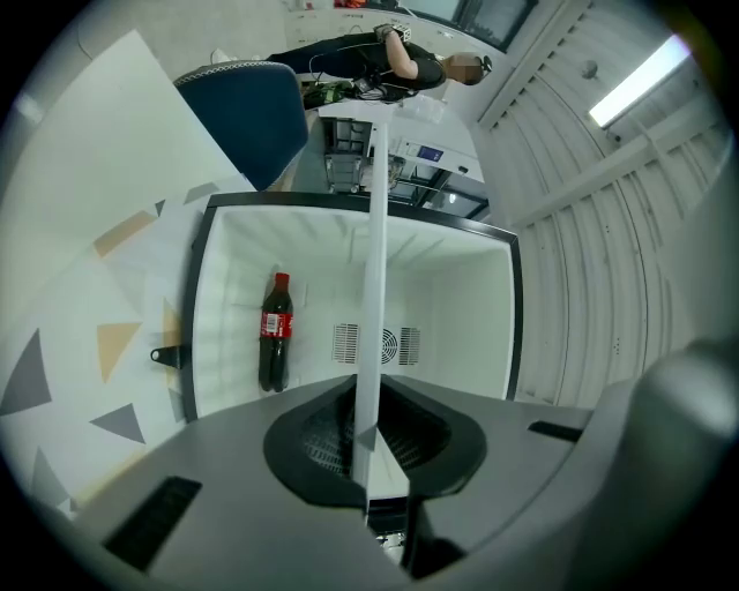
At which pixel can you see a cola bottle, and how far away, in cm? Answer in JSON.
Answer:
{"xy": [274, 334], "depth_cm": 29.6}

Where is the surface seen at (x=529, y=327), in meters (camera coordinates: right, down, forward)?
(1.635, 0.346, 1.381)

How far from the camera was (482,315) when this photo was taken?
249 millimetres

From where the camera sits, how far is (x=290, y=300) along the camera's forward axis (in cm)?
33.6

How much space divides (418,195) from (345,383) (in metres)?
4.985

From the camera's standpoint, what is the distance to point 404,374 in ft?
1.227

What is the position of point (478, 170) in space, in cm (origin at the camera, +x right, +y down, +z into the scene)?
(218.3, -243.4, 268.4)

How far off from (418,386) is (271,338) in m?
0.297

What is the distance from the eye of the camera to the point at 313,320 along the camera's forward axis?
36.5cm

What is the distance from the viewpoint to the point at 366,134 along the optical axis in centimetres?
214.5

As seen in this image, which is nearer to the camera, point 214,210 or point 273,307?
point 214,210

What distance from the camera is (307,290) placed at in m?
0.369

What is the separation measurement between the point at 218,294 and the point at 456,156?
3863 millimetres

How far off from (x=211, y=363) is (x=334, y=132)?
3307mm

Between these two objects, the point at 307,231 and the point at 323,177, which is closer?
the point at 307,231

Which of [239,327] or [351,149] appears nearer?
[239,327]

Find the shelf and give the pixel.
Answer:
[373, 267]

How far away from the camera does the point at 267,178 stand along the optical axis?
45.3 cm

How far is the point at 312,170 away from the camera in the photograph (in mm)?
2117
